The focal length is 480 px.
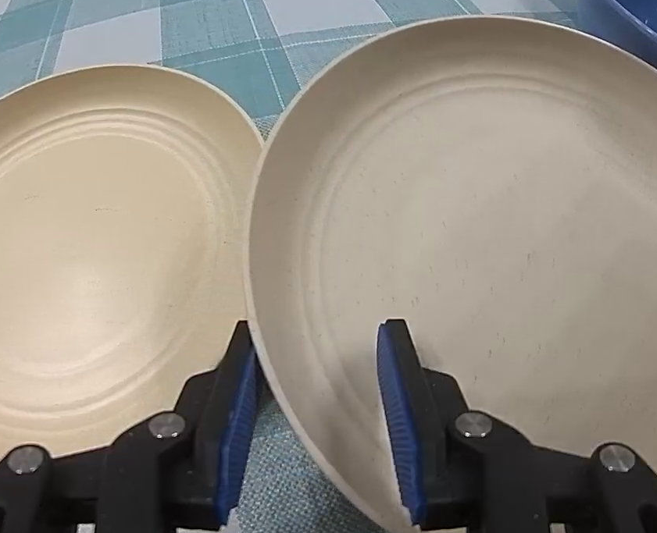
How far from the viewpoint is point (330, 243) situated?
150 mm

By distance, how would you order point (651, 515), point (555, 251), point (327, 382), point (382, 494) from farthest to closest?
point (555, 251)
point (327, 382)
point (382, 494)
point (651, 515)

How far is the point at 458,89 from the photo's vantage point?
0.177 meters

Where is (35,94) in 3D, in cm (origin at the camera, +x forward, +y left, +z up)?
(21.0, 15.8, 8.8)

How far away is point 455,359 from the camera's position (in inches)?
5.51

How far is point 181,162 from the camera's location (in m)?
0.209

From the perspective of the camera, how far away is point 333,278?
146mm

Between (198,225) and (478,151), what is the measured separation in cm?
11.5

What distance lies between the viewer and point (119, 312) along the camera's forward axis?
0.174m

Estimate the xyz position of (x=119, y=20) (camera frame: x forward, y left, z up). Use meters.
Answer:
(0.288, 0.152, 0.173)

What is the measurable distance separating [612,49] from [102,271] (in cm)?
23.3

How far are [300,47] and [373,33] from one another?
0.049m

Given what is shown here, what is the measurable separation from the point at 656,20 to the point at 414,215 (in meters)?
0.249

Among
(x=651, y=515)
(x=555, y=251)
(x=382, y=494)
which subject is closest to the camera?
(x=651, y=515)

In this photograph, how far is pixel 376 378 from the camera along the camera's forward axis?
0.445 ft

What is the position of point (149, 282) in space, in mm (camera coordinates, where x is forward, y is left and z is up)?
(182, 71, -8)

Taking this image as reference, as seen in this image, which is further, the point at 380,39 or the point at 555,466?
the point at 380,39

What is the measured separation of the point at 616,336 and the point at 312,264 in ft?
0.351

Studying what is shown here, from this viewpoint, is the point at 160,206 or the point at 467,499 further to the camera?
the point at 160,206

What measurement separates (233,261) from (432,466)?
124mm

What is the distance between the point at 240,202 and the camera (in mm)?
192

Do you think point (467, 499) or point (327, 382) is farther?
point (327, 382)

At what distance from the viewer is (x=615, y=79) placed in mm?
166
